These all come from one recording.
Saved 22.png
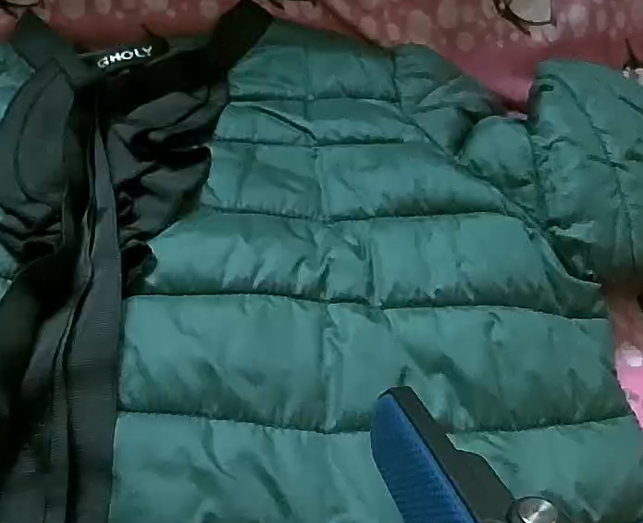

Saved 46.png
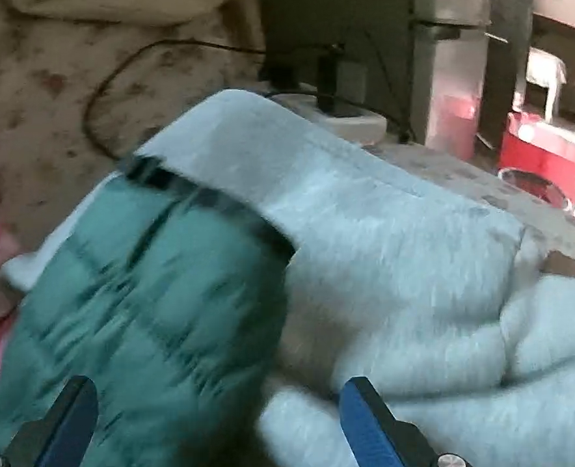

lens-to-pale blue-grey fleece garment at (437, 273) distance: 16.2 cm
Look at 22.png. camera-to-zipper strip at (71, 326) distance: 17.8 cm
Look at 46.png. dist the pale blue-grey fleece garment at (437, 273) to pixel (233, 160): 16.9 cm
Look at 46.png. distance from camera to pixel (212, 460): 13.0 cm
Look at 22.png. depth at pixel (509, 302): 22.2 cm
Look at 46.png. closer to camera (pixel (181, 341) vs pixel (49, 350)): pixel (181, 341)
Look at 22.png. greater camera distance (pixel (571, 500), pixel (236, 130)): pixel (236, 130)
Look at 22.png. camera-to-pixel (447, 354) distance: 20.1 cm
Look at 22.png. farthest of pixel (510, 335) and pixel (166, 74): pixel (166, 74)
